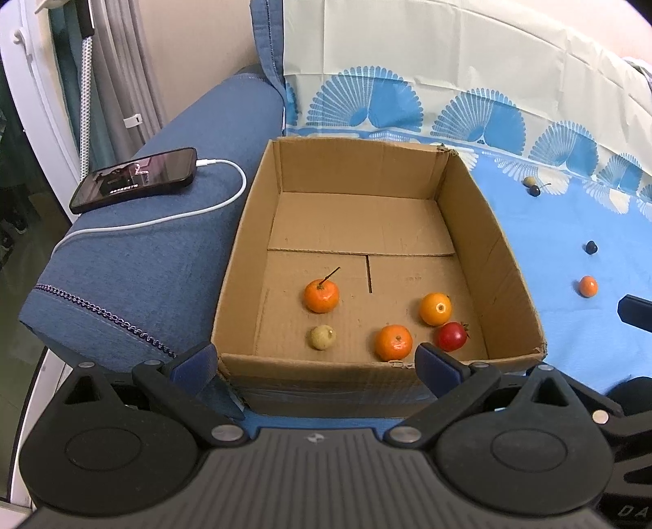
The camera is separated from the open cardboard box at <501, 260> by 288 mm.
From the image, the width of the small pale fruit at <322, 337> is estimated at 30 mm.
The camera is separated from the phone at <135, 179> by 285 mm.
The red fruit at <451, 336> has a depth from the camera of 297 mm.
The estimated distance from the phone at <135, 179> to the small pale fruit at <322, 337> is 273 mm.
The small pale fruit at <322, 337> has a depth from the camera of 306 mm.
